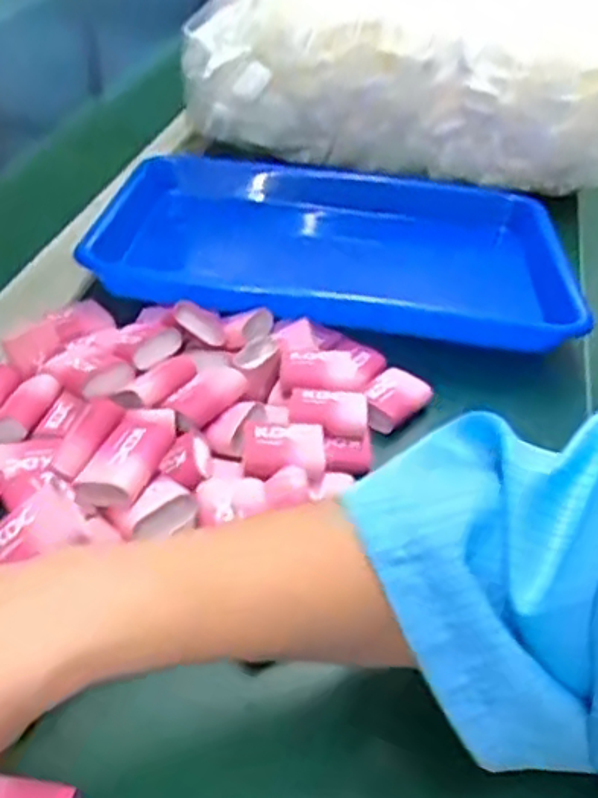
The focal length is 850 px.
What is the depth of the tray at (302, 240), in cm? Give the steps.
Edges: (74, 249), (592, 318)
Actual span ≈ 39.0 cm
Span in pixels = √((592 - 74)² + (318 - 249)²) = 523 px
Depth = focal length · actual span / span in pixels = 850 · 39.0 / 523 = 63.4 cm
